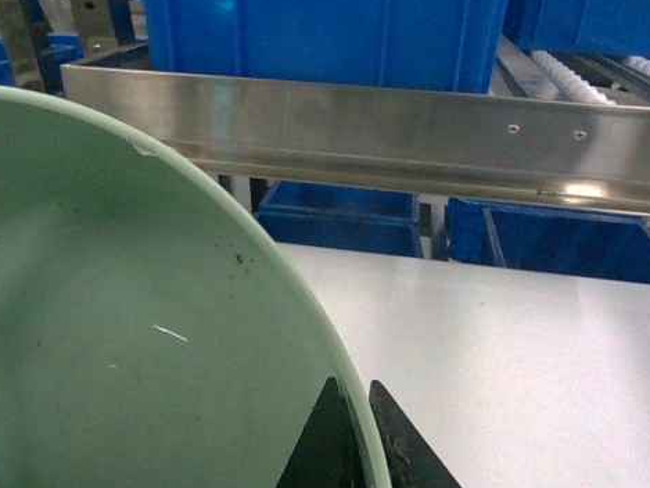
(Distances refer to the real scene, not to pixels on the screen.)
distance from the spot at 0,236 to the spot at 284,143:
465 mm
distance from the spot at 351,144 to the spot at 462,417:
273 mm
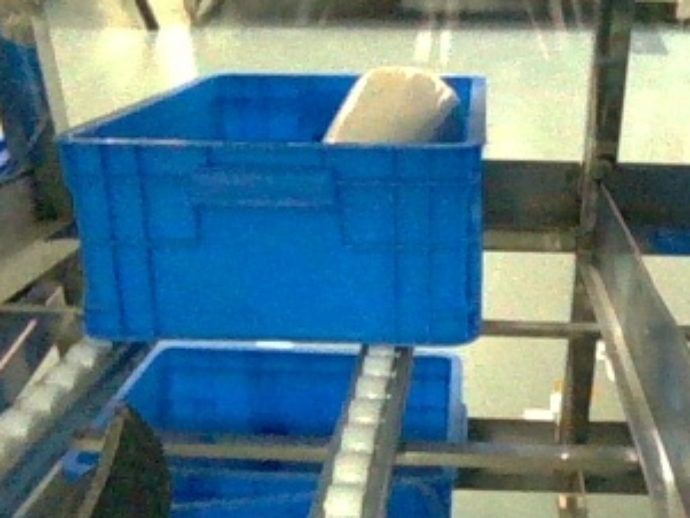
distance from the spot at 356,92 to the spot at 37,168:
399 mm
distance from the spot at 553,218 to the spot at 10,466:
689 mm
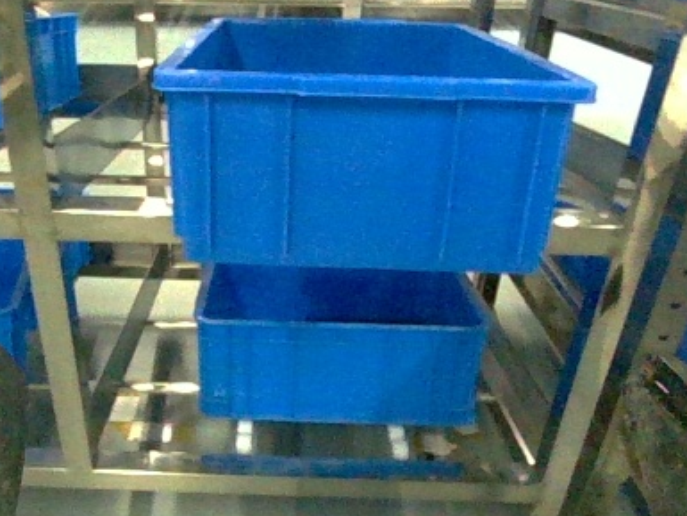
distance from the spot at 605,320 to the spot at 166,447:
838 mm
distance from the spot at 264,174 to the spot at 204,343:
503 mm
